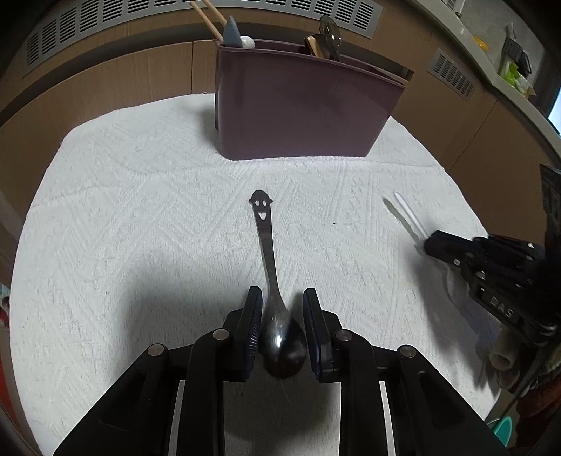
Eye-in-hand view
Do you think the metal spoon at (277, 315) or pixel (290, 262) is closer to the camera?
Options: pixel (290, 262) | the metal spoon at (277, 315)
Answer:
the metal spoon at (277, 315)
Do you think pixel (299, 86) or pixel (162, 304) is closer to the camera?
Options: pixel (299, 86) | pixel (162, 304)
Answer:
pixel (162, 304)
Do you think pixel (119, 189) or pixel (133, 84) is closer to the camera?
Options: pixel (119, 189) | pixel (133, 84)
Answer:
pixel (119, 189)
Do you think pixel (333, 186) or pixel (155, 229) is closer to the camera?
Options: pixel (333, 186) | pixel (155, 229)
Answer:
pixel (155, 229)
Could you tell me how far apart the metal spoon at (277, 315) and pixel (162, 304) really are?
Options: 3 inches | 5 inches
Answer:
3 inches
